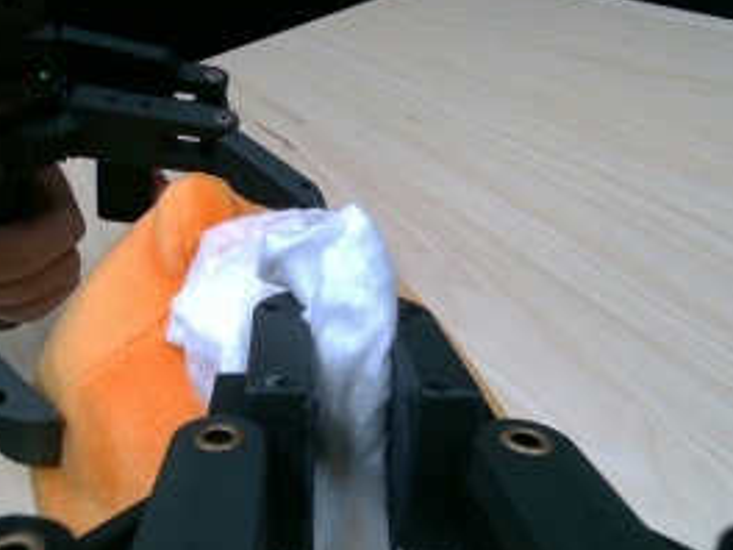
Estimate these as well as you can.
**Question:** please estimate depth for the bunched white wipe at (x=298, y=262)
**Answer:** 9.5 cm

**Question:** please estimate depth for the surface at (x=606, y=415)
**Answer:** 23.1 cm

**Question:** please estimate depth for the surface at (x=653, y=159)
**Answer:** 35.7 cm

